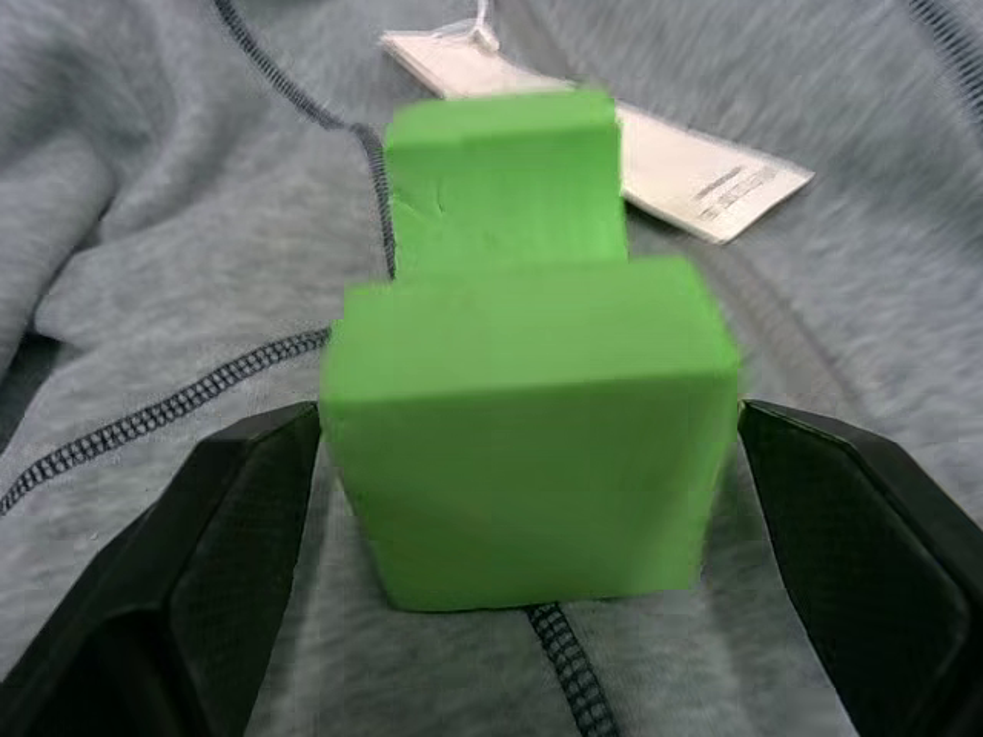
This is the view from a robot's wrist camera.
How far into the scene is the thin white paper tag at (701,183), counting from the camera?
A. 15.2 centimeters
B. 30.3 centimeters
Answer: A. 15.2 centimeters
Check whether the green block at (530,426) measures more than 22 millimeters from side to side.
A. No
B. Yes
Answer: B. Yes
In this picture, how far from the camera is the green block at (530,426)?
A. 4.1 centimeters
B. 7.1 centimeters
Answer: B. 7.1 centimeters
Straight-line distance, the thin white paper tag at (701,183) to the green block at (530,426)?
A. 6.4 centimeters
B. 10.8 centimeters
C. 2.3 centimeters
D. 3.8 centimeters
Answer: B. 10.8 centimeters
